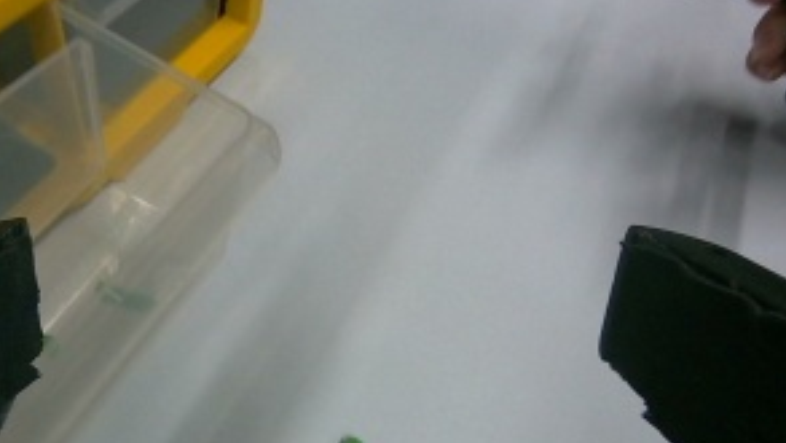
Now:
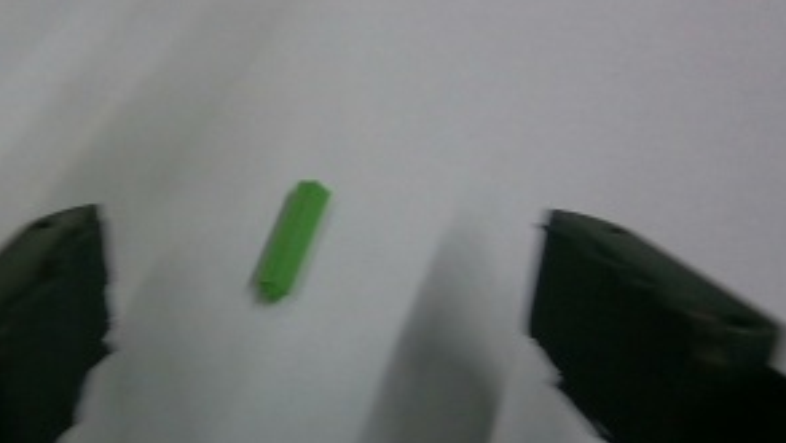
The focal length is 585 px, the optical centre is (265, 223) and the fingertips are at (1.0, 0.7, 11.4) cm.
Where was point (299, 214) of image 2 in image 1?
out of view
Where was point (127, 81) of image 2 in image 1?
[257, 365]
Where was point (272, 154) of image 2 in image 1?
[330, 412]
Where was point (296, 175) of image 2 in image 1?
[344, 430]
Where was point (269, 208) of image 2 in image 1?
out of view
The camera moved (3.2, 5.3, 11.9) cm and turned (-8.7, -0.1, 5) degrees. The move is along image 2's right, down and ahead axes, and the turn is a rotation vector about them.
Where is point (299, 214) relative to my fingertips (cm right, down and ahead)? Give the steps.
Same point in image 1: out of view, so can't triangulate
Depth ≈ 11.7 cm
Right of the camera = (x - centre x) × depth / focal length = (299 - 265) × 11.7 / 585 = 0.7 cm
Down from the camera = (y - centre y) × depth / focal length = (214 - 223) × 11.7 / 585 = -0.2 cm
Offset = (right, down, depth) - fingertips = (0.7, -0.2, 11.7) - (1.0, 0.7, 11.4) = (-0.3, -0.9, 0.3) cm
Between the fingers? maybe
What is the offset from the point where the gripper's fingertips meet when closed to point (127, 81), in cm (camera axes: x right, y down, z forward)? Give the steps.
Same point in image 1: (257, 365)
Lens distortion: small
With the camera's turn undone = (257, 365) rotated by (8.7, 0.1, -5) degrees = (266, 274)
Parallax in y = 274 - 81 = 193 px
Pixels from centre = 274 - 223 = 51 px
Depth = (focal length × move down - pixels from centre × move ahead) / parallax = (585 × 5.3 - 51 × 11.9) / 193 = (3100.5 - 606.9) / 193 = 2493.6 / 193 = 12.9 cm
Right of the camera = (x - centre x) × depth / focal length = (127 - 265) × 12.9 / 585 = -3.0 cm
Down from the camera = (y - centre y) × depth / focal length = (81 - 223) × 12.9 / 585 = -3.1 cm
Offset = (right, down, depth) - fingertips = (-3.0, -3.1, 12.9) - (1.0, 0.7, 11.4) = (-4.0, -3.8, 1.5) cm
Between the fingers? no
